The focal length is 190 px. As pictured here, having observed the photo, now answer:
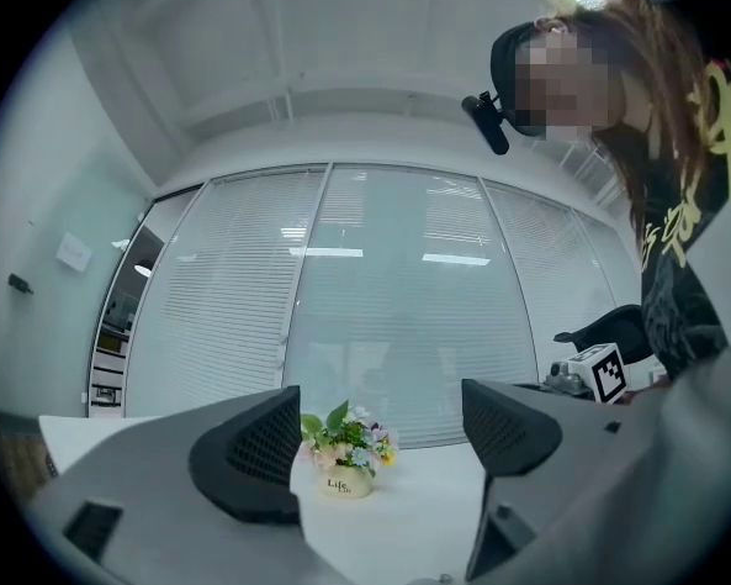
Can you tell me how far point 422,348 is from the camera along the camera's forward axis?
673mm

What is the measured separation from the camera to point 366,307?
2.438 ft

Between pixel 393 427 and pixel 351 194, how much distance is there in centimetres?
116.2

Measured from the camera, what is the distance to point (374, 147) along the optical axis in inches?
48.52

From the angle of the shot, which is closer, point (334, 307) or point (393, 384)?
point (393, 384)

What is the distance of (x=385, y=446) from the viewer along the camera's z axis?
1.048 feet

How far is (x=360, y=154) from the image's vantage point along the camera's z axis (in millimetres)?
1185

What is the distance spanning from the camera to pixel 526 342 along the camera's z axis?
2.145ft

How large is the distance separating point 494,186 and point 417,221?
0.819 m

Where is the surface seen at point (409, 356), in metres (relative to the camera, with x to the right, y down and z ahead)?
(0.165, 0.240, 0.664)

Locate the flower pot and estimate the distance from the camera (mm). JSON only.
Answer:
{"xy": [343, 452], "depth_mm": 304}

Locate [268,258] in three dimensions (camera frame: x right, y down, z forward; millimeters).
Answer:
(-481, -166, 859)

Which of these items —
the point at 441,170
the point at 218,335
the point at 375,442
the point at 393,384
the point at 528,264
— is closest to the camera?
the point at 375,442

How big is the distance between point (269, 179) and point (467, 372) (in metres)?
1.645

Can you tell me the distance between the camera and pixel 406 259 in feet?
2.720

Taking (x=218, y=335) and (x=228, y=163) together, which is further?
(x=228, y=163)

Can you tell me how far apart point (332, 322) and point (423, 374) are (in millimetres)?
400

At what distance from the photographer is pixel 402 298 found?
2.481 feet
